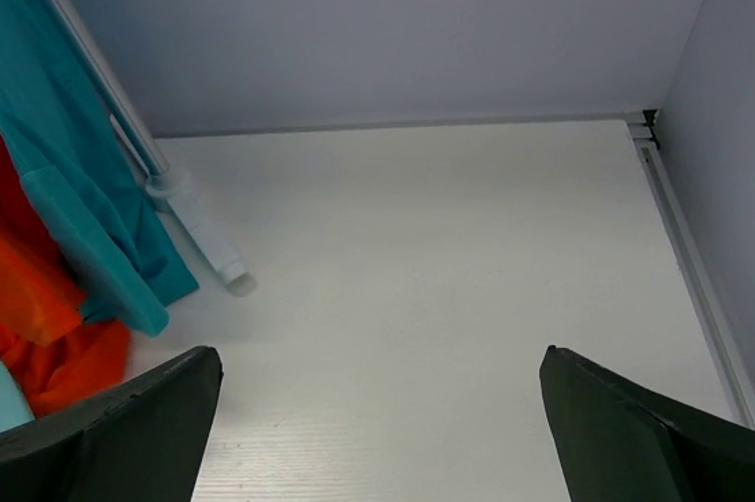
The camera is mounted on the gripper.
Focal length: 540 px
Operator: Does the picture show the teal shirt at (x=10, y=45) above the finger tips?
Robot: Yes.
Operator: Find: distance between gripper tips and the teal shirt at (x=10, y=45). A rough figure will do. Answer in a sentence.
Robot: The teal shirt at (x=10, y=45) is 0.41 meters away.
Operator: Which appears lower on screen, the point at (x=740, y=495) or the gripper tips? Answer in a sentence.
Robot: The point at (x=740, y=495) is lower in the frame.
